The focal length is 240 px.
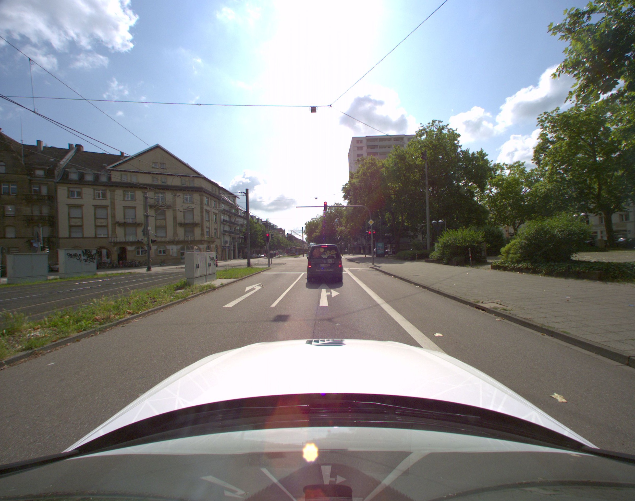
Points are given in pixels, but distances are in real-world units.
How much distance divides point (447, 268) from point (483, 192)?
1361 inches

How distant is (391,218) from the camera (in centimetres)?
4837

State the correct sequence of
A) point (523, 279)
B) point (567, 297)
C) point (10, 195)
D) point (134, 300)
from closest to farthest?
point (567, 297) < point (134, 300) < point (523, 279) < point (10, 195)

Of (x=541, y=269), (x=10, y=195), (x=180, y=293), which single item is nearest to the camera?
(x=180, y=293)

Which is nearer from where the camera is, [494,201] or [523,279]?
[523,279]

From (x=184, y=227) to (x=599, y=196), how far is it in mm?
72745

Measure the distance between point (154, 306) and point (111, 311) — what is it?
102 centimetres

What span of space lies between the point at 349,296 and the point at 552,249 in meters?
8.61

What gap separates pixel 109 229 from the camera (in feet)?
147

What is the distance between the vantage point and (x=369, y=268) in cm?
1829

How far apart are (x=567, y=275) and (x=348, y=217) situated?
34951 mm

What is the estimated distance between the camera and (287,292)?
864 cm

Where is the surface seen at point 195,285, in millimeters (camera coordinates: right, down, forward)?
(-5142, 1477, 9685)

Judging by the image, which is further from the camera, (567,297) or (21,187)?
(21,187)

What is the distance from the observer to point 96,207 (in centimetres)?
4428

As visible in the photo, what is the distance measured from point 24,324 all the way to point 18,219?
57.9 meters

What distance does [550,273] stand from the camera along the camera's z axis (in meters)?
9.33

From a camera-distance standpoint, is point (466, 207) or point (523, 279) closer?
point (523, 279)

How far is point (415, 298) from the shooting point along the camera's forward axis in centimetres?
734

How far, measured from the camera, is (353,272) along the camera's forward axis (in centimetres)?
1571

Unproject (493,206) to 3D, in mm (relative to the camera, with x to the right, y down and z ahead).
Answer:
(34513, -8441, 47741)

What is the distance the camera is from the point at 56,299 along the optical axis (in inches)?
321

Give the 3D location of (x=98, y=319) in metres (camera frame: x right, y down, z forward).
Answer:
(-4.93, 1.53, 5.23)
